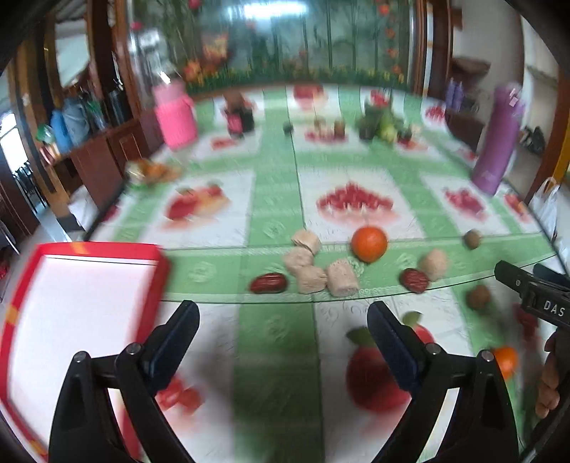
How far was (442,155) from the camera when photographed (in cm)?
35.6

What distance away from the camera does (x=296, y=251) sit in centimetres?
18.6

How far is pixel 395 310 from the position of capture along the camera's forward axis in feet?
0.509

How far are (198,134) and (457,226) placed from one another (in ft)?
1.690

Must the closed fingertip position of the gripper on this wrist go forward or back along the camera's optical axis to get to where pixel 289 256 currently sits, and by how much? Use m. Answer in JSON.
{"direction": "forward", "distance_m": 0.054}

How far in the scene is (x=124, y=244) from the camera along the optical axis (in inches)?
6.88

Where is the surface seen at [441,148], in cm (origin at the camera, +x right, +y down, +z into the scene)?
(37.3, -21.6, 38.2)

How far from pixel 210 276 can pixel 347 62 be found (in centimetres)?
141.6

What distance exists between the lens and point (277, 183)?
0.917 ft

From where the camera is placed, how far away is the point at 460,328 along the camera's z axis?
133 millimetres

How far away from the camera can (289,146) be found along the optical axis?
360mm

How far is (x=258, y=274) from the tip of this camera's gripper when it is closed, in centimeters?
6.1

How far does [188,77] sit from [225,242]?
1264 mm

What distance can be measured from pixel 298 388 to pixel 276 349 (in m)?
0.033

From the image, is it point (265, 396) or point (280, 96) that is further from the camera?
point (280, 96)

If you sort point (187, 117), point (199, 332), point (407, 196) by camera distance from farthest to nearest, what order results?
point (187, 117) > point (407, 196) > point (199, 332)

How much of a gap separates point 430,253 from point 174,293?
0.235m

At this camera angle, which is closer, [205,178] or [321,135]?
[205,178]

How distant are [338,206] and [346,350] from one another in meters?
0.159

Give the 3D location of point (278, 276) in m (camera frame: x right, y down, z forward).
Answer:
(-0.004, 0.028, 0.171)

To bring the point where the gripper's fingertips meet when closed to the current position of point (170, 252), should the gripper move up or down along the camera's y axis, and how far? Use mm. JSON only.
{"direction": "up", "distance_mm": 22}

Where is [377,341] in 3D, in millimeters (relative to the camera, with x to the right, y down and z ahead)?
(45, 48, 91)

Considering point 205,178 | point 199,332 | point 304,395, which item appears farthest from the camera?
point 205,178

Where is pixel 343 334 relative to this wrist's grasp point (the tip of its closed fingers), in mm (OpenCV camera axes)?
(45, 34, 16)

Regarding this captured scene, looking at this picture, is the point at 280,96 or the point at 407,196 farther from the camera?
the point at 280,96

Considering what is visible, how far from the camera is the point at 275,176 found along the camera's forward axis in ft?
0.962

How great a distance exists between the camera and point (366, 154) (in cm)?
33.6
